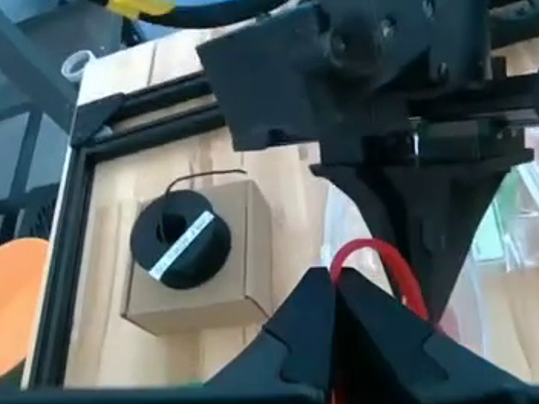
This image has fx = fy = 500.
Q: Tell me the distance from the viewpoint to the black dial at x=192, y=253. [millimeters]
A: Approximately 345 millimeters.
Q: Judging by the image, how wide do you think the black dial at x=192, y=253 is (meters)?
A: Approximately 0.072 meters.
